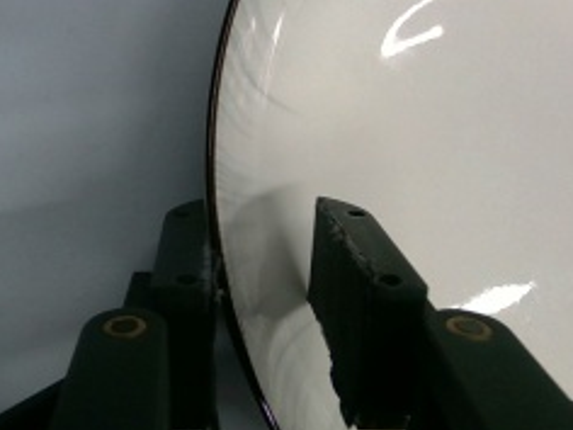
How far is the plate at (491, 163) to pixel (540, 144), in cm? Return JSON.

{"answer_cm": 1.8}

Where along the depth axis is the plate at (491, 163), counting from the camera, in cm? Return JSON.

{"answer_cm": 14.9}

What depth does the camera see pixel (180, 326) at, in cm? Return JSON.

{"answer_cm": 7.2}

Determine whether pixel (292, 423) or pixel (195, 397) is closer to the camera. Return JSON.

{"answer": "pixel (195, 397)"}

